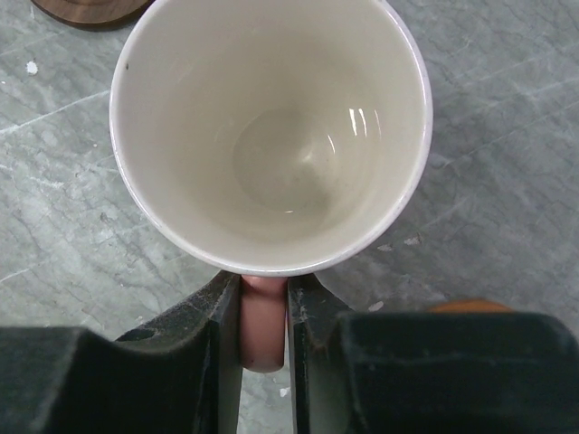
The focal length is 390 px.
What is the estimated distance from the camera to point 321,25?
0.373 feet

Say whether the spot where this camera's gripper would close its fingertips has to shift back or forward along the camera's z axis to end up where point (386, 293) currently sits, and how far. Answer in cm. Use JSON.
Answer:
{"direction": "forward", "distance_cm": 5.9}

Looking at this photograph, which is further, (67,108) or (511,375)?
(67,108)

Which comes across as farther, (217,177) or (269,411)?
(269,411)

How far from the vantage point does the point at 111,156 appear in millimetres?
210

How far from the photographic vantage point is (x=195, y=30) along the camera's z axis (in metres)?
0.11

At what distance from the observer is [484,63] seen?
20.6 centimetres

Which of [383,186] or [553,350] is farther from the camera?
[383,186]

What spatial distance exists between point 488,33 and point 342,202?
138 millimetres

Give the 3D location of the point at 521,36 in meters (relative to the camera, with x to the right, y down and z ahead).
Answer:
(0.122, -0.095, 0.206)

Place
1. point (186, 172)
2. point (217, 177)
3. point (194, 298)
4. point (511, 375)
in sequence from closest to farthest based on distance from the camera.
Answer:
1. point (511, 375)
2. point (194, 298)
3. point (186, 172)
4. point (217, 177)

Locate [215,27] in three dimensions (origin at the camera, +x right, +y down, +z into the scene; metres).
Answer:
(-0.022, -0.055, 0.114)

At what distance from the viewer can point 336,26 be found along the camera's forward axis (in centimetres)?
11.1

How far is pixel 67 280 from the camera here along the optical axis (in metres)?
0.21

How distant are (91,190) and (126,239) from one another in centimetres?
3.3

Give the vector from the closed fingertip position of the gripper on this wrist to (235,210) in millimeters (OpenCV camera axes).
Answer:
(-13, -21, 6)

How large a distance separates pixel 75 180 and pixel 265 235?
0.13 metres

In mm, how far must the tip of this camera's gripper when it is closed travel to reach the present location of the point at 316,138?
59

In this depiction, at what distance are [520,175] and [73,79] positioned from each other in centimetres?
24.5

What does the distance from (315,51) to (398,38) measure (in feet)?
0.12

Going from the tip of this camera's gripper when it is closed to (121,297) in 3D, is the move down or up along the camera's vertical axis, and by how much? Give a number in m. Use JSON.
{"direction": "down", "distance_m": 0.026}

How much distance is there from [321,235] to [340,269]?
0.288ft

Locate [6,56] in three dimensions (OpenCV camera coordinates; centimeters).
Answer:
(-15.5, -8.8, 21.0)

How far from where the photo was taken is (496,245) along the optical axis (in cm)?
20.7

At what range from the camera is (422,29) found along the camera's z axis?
0.677 feet

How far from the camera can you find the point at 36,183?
21.1 centimetres

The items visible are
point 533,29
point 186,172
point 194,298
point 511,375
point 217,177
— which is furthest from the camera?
point 533,29
